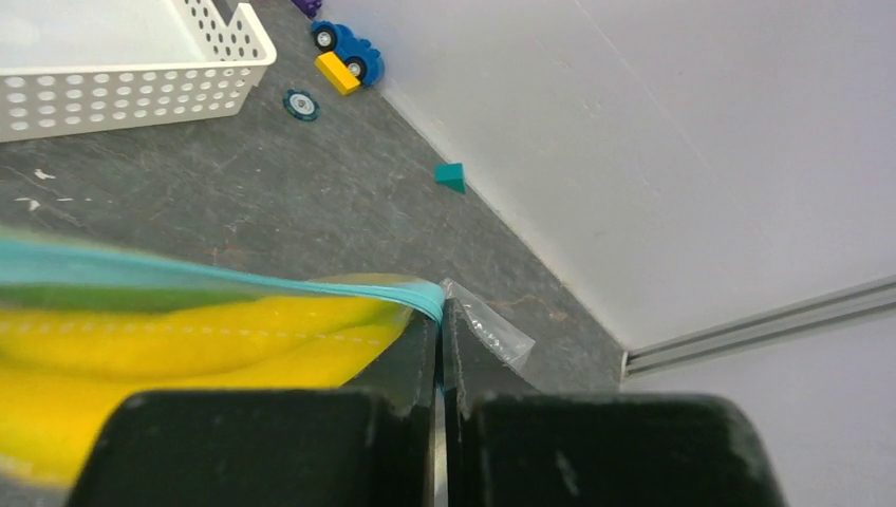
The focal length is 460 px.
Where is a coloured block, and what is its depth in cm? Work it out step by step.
Location: (328, 62)
Edges: (321, 55), (352, 91)
Span in pixels = √((352 - 321)² + (91 - 55)²) = 48 px
Real span ≈ 5.3 cm
Distance = focal length × real span / span in pixels = 460 × 5.3 / 48 = 50.8 cm
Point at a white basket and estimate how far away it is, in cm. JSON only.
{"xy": [129, 44], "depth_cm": 39.8}
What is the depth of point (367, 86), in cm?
56.9
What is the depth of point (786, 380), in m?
0.52
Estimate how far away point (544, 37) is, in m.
0.49
